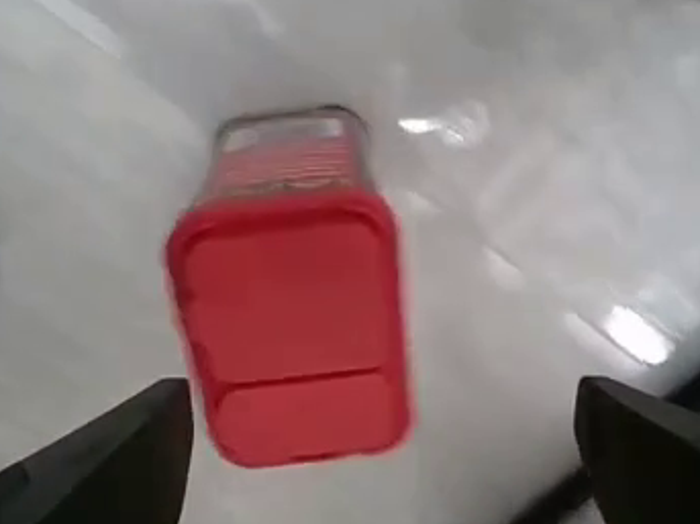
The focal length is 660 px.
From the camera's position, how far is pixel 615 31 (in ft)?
0.651

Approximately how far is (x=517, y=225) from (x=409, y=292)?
0.141ft

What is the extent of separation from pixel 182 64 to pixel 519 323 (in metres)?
0.144

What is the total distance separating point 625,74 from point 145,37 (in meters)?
0.143

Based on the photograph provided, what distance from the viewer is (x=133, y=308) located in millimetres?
228

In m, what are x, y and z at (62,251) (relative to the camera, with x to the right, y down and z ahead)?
(-0.096, -0.003, 0.217)

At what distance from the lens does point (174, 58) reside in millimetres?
193

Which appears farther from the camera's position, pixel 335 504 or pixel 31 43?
pixel 335 504

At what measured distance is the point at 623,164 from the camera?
21.7 centimetres

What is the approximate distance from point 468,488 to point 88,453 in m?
0.230

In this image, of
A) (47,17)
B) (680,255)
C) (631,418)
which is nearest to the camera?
(631,418)

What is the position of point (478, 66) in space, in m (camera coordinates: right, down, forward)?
(0.038, -0.058, 0.200)

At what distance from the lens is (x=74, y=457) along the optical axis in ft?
0.236

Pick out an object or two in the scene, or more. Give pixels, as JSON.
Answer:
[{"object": "red tin", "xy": [284, 339]}]

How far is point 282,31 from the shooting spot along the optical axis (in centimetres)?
19.2

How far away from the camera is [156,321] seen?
0.231 metres

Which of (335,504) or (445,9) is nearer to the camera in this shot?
(445,9)

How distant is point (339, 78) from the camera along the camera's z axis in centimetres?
19.9
